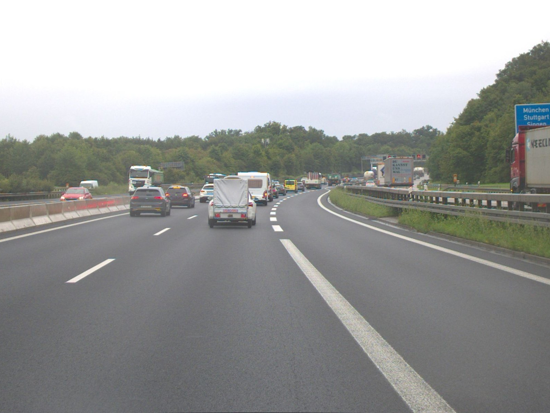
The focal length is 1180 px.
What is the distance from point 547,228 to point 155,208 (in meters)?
31.9

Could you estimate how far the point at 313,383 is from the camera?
922 cm

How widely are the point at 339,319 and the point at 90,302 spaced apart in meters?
3.44

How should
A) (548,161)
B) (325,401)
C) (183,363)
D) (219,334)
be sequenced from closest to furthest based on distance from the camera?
(325,401), (183,363), (219,334), (548,161)

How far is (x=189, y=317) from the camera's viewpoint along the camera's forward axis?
45.0 feet

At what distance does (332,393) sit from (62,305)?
24.0 ft

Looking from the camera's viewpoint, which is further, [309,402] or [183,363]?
[183,363]

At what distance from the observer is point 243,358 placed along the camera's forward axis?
1048 centimetres

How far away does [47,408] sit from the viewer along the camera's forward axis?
26.6ft

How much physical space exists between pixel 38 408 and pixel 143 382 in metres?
1.22

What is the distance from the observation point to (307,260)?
2418 cm

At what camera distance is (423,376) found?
957 cm

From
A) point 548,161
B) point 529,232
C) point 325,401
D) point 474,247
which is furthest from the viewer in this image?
point 548,161

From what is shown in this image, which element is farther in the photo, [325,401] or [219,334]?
[219,334]

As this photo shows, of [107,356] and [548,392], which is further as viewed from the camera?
[107,356]

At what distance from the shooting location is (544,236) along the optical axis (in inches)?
1029

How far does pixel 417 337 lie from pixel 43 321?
4130mm

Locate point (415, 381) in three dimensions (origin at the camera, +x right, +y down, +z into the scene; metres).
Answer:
(1.11, 1.37, 9.35)

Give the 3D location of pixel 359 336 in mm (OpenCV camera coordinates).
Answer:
(854, 1304, 11986)

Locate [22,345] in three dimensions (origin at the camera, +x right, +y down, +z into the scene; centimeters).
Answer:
(-241, 131, 1121)

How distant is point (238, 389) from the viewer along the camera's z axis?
29.0 ft

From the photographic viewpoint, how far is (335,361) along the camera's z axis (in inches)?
409

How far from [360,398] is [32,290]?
9.63 metres
